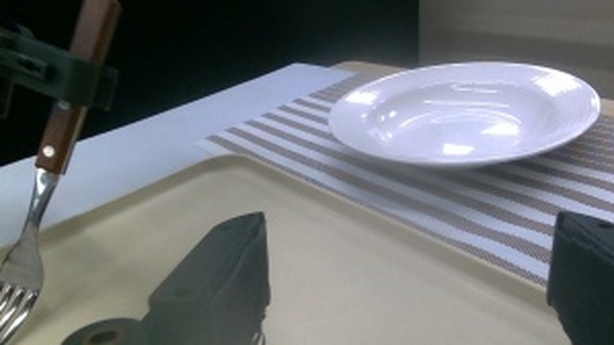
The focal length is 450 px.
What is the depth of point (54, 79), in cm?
22.1
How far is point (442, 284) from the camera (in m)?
0.234
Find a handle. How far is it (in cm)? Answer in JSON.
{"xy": [101, 9], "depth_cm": 22.5}
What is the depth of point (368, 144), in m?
0.335
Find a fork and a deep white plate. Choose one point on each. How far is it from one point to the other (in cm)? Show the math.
Fork: pixel (17, 288), depth ≈ 24.1 cm
Deep white plate: pixel (465, 116), depth ≈ 40.0 cm
Gap in the image plane ≈ 30.6 cm
Depth gap = 40.0 − 24.1 = 15.9 cm
Straight-line distance = √(gap in the image plane² + depth gap²) = √(30.6² + 15.9²) = 34.5 cm
